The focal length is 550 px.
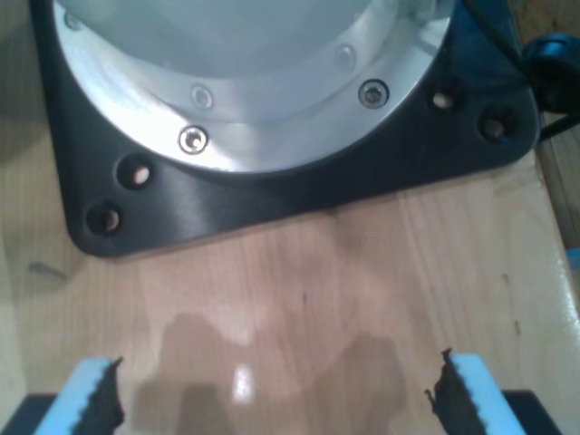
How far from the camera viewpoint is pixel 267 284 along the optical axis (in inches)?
6.69

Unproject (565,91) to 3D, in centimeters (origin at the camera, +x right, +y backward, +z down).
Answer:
(8.1, -16.5, -3.8)

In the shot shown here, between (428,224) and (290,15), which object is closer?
(290,15)

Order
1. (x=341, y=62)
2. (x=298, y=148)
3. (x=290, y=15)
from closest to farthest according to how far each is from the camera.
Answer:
(x=290, y=15)
(x=341, y=62)
(x=298, y=148)

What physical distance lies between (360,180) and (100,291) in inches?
3.47

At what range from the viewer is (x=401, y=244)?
16.8cm

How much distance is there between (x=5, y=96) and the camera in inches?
7.31

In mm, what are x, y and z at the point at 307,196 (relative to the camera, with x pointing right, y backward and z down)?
(5, -165, -8)

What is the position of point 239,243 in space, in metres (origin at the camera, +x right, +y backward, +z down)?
(-0.016, -0.172, 0.007)

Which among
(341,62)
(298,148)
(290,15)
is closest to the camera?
(290,15)

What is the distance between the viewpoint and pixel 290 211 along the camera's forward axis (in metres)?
0.168

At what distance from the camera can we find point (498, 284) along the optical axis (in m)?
0.165

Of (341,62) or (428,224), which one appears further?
(428,224)

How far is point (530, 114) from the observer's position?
16.5 centimetres

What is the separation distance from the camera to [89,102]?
0.175 m

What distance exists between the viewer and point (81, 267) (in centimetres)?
17.6

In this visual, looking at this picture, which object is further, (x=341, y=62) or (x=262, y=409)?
(x=262, y=409)

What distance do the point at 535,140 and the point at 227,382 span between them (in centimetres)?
11.7

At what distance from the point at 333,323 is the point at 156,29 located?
0.105 m

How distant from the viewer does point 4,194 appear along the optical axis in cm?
18.2

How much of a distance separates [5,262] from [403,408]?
0.132 metres

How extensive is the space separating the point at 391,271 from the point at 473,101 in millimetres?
56

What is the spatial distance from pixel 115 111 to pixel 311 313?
8.3 centimetres
